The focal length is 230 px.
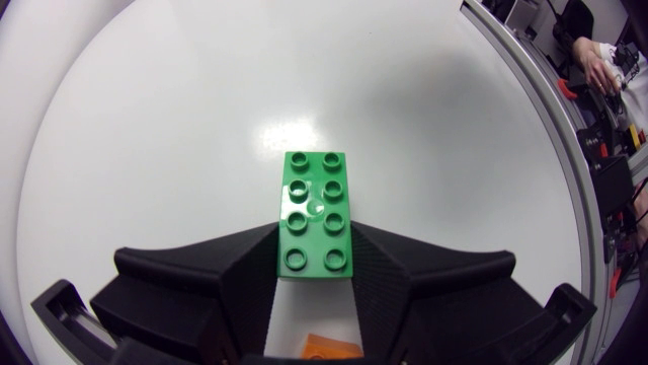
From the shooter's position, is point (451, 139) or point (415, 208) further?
point (451, 139)

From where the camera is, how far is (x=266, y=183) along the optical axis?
149 millimetres

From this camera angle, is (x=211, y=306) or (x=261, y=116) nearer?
(x=211, y=306)

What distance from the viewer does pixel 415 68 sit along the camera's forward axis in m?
0.194

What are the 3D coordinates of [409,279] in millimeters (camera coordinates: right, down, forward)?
(19, 22, 38)

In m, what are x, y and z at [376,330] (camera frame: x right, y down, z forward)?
(0.019, 0.049, 0.054)

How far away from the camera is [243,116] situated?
173 mm

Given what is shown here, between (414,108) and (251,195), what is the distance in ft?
0.468

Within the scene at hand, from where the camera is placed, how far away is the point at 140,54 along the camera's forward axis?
0.232 meters

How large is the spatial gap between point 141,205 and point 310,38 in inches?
8.74

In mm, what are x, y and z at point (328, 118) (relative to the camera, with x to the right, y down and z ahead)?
(11, -35, 170)

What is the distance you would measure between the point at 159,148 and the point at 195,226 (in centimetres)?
8.0

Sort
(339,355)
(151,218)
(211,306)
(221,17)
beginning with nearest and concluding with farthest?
(211,306) < (339,355) < (151,218) < (221,17)

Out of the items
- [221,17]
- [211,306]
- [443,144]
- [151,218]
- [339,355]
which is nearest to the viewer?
[211,306]

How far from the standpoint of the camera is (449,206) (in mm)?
139

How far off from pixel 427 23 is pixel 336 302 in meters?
0.323

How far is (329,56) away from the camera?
0.200 metres

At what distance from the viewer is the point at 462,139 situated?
0.527 ft

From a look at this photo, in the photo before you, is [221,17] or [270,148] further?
[221,17]

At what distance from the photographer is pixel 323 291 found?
0.120 m

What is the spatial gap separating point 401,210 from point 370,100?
89 mm

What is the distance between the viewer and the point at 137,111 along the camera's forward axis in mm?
184

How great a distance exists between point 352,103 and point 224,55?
0.144m
